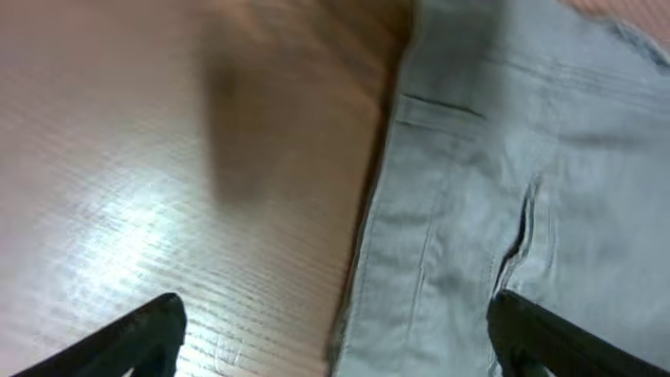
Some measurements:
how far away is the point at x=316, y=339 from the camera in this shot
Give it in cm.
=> Around 20.3 cm.
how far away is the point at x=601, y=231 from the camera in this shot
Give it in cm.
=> Roughly 25.0 cm from the viewpoint.
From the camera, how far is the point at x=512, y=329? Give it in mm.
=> About 84 mm.
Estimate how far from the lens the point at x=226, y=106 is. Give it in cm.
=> 16.0 cm.
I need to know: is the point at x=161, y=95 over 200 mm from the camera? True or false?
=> False
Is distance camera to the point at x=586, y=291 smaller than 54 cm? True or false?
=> True
